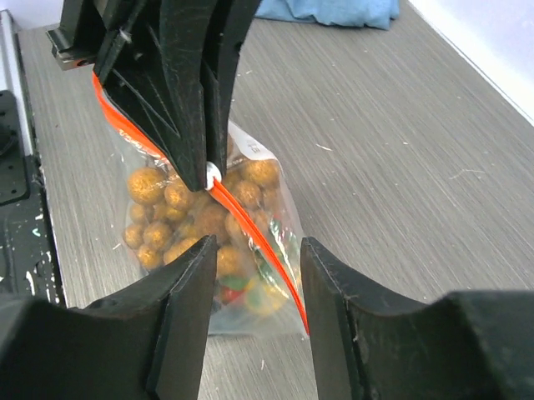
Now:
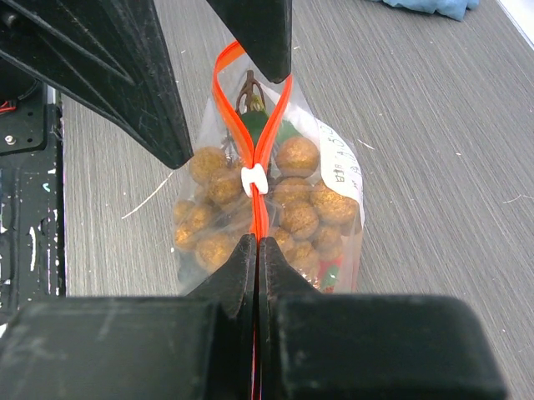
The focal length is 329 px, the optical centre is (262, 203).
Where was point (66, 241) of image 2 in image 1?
[63, 278]
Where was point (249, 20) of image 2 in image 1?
moved
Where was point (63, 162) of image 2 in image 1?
[49, 207]
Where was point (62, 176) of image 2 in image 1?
[50, 219]
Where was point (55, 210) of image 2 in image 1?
[48, 252]
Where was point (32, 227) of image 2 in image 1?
[28, 272]
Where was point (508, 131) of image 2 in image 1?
[443, 117]
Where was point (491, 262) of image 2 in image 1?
[448, 231]
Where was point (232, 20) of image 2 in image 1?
moved
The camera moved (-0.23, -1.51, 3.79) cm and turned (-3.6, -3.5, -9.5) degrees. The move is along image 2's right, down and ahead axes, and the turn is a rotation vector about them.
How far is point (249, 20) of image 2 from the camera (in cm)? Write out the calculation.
Match in image 1: it moved, so can't triangulate
Depth by eye ≈ 17.2 cm
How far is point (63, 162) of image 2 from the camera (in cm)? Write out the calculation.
Match in image 1: (49, 207)
Lens distortion: small
Corrected for the turn = (49, 207) rotated by (3.6, 3.5, 9.5) degrees = (79, 154)
Disparity in x = 79 − 63 = 16 px
Pixels from centre = 79 − 262 = -183 px
Depth = (focal length × move right − pixels from centre × move ahead) / disparity = (329 × (-0.23) − (-183) × 3.79) / 16 = (-75.67 − (-693.57)) / 16 = 617.9 / 16 = 38.6 cm
